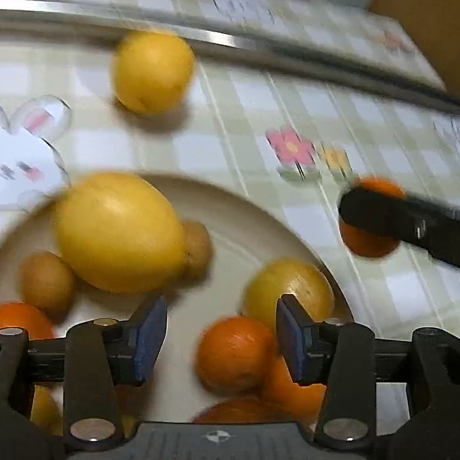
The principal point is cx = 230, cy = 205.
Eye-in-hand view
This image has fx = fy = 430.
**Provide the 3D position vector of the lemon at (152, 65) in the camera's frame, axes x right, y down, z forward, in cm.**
(-4.1, -8.4, 25.3)

